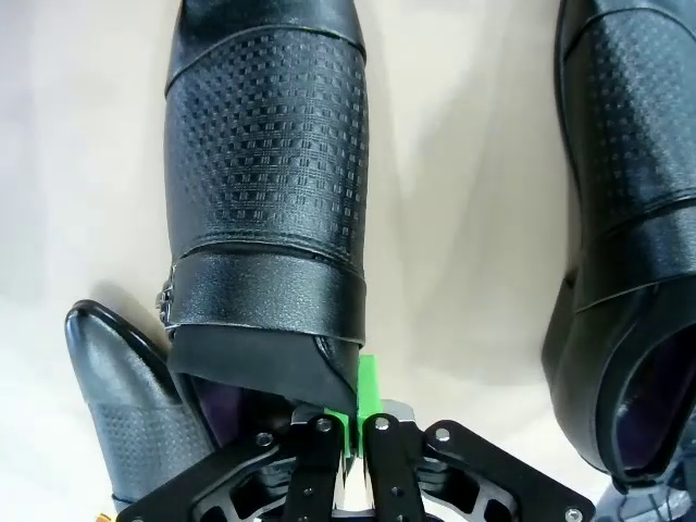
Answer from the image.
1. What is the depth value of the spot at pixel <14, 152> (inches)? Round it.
7 inches.
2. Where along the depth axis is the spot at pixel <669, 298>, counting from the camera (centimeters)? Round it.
10 centimeters.
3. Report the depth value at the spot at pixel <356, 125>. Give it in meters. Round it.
0.13 meters.
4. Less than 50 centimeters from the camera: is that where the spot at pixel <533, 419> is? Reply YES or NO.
YES.
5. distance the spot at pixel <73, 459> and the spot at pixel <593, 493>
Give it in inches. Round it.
23 inches.
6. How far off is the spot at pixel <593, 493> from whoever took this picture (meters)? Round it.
0.30 meters.
